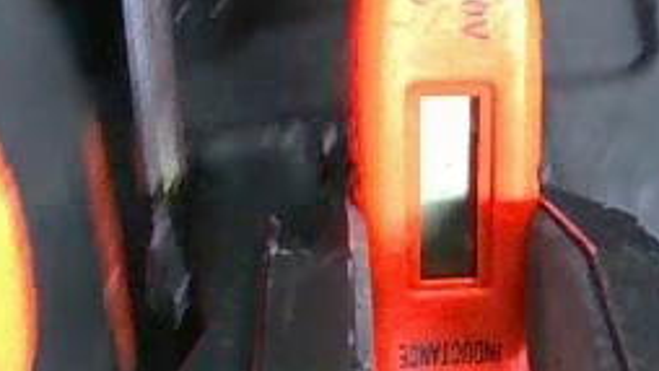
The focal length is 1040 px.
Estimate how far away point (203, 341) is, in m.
0.08
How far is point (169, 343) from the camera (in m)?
0.12
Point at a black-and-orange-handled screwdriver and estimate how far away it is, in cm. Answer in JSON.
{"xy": [11, 297], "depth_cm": 10.5}
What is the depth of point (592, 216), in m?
0.09
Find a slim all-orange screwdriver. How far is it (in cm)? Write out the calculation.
Pixel: (442, 60)
Edges: (351, 79), (543, 79)
Size in the image = 543 − 351 = 192 px
Real size ≈ 1.7 cm
Depth = focal length × real size ÷ size in the image = 1040 × 1.7 ÷ 192 = 9.2 cm
